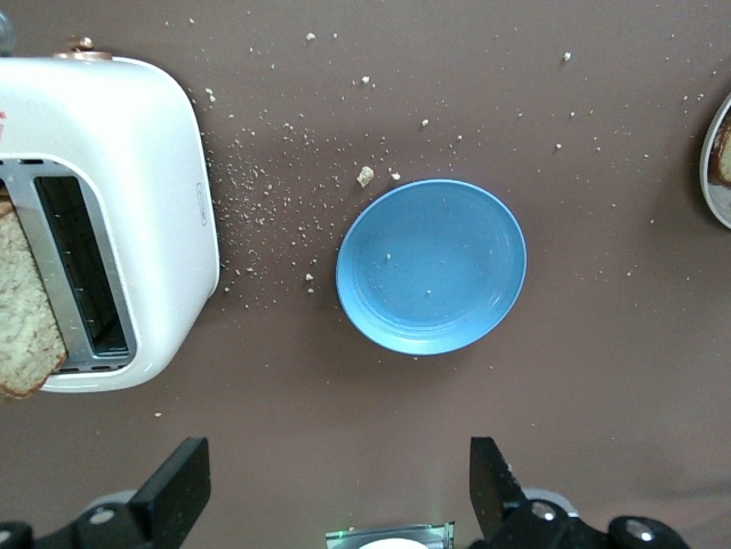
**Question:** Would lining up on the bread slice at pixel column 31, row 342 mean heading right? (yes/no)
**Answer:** No

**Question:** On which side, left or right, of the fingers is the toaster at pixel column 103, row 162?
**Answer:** Left

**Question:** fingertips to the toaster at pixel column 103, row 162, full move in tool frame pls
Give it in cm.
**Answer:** 14.4 cm left, 12.1 cm up, 10.1 cm forward

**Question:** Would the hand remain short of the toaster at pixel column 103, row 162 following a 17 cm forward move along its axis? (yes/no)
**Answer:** No

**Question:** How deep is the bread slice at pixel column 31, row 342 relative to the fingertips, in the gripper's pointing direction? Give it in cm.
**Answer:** About 11.2 cm

